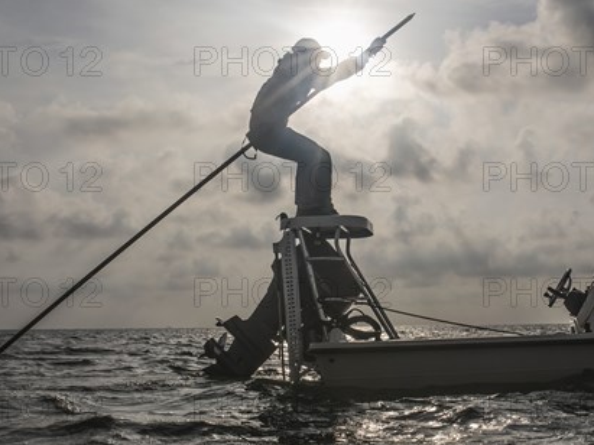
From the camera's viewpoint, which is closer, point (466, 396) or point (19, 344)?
point (466, 396)

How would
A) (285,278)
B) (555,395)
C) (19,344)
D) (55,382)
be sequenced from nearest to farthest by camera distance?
1. (555,395)
2. (285,278)
3. (55,382)
4. (19,344)

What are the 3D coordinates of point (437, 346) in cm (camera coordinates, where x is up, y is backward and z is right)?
(-187, -1291, 213)

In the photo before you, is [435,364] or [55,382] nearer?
[435,364]

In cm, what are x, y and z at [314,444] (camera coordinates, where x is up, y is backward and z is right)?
(-255, -985, 20)

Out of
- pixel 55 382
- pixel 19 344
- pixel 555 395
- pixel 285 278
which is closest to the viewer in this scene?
pixel 555 395

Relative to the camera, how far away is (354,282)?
1547cm

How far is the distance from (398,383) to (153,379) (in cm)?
816

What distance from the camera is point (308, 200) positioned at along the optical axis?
15.7 metres

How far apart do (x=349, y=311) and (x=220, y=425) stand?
424cm

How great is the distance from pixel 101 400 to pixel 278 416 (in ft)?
14.0

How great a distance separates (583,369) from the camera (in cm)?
1252

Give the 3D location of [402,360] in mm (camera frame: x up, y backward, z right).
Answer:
(-2123, -13119, 1624)

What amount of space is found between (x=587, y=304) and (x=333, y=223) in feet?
14.9

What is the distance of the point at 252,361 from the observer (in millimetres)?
15915

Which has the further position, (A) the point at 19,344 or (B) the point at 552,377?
(A) the point at 19,344

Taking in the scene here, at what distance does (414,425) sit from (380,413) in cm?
99

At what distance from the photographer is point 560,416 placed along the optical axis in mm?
10645

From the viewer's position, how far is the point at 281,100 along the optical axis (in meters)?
15.7

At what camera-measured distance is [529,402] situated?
11.8 m

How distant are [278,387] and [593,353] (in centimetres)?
574

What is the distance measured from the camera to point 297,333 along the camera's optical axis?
1446cm

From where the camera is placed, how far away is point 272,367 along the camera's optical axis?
22797 millimetres
